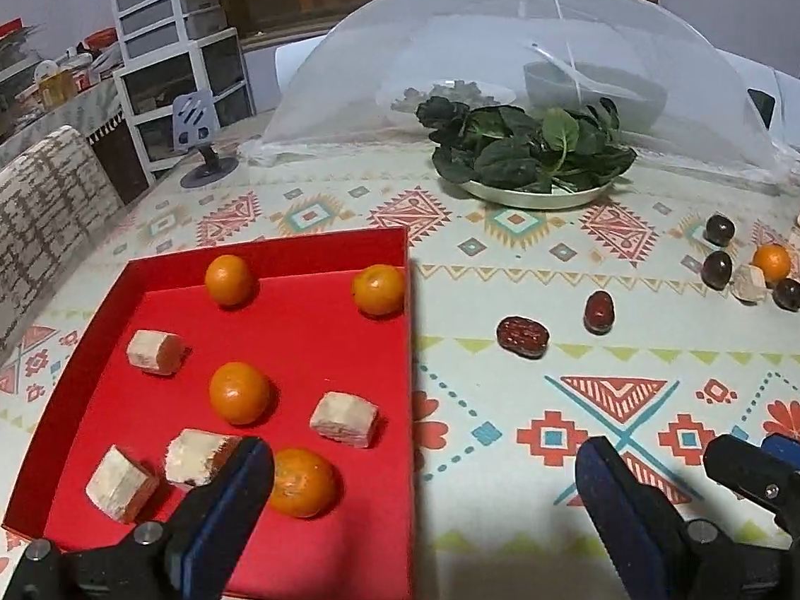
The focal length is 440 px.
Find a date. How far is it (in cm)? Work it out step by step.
Pixel: (521, 336)
Endpoints: (497, 328), (547, 345)
Span in the image = sqrt((547 - 497)**2 + (345 - 328)**2) = 53 px
Actual span ~ 3.1 cm
Depth = focal length * actual span / span in the image = 440 * 3.1 / 53 = 25.7 cm
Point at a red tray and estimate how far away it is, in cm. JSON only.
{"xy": [301, 329], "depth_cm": 27.6}
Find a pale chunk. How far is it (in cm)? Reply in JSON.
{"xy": [120, 485], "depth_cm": 16.0}
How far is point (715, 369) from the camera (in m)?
0.234
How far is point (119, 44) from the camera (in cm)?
101.0
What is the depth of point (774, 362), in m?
0.232
